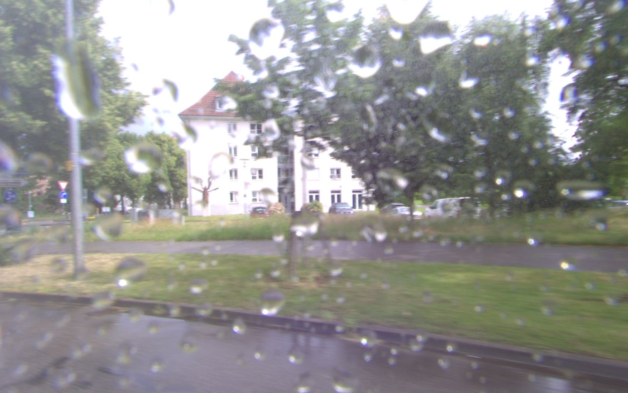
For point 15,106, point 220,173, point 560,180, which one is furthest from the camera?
point 220,173

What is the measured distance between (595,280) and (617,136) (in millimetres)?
16108

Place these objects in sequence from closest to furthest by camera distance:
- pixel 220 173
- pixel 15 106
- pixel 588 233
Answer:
pixel 15 106
pixel 588 233
pixel 220 173

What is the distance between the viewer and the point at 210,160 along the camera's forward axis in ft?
157

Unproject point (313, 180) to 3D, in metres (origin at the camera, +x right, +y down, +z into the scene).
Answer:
(0.02, -1.99, 49.76)

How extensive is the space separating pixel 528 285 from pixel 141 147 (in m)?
80.3

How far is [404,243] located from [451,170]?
399 cm

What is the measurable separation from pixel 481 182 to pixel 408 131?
6.90m

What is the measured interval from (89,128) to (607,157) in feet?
76.7

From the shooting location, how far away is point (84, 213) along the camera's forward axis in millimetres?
8530

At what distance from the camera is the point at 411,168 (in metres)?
14.6

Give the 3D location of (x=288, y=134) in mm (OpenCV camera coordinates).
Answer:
(-462, -1083, 7193)

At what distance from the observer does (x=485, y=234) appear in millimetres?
13081

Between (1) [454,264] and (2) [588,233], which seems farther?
(2) [588,233]

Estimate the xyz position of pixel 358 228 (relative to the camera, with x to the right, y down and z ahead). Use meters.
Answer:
(1.84, 1.27, 15.61)

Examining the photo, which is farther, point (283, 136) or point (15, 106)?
point (15, 106)

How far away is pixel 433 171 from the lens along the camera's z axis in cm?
1411

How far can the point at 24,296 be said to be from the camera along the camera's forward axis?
708 centimetres

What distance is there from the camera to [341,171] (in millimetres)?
50559

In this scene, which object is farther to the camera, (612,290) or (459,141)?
(459,141)

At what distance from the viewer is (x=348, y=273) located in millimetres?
7367

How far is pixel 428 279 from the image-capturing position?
727cm

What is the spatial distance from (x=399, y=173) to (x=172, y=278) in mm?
9119
